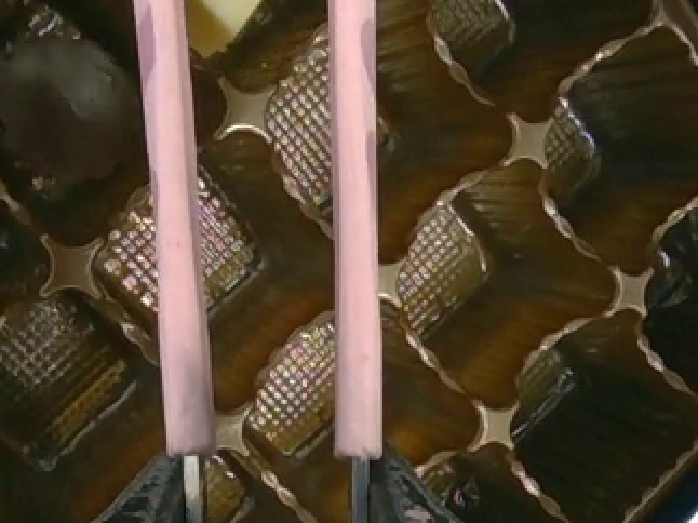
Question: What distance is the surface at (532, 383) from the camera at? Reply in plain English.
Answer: From the viewpoint of this photo, the surface at (532, 383) is 21.4 centimeters away.

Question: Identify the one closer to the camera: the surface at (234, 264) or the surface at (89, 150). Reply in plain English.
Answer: For the surface at (234, 264) versus the surface at (89, 150), closer to the camera is the surface at (89, 150).

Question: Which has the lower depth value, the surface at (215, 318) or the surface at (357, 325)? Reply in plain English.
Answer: Out of the surface at (215, 318) and the surface at (357, 325), closest to the camera is the surface at (357, 325).

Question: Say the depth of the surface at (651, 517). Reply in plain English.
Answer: The range from the camera to the surface at (651, 517) is 21.7 centimeters.

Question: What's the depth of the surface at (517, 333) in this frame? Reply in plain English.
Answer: Relative to the camera, the surface at (517, 333) sits at a depth of 21.5 centimeters.

